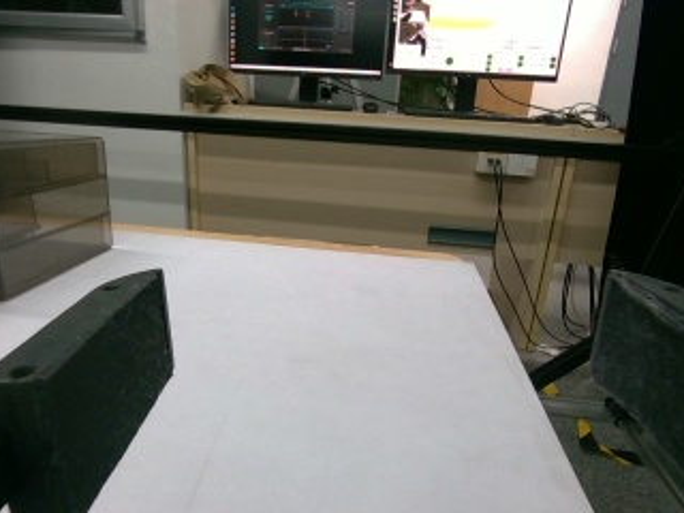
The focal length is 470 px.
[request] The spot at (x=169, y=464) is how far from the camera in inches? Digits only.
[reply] 7.1
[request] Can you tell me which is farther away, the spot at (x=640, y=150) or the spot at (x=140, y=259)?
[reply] spot at (x=640, y=150)
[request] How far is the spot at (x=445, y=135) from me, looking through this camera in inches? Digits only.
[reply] 41.6
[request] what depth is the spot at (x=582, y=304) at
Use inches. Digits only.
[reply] 62.4
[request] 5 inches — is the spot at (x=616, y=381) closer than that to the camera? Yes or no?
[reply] Yes
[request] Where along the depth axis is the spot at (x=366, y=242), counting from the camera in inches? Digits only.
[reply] 59.6
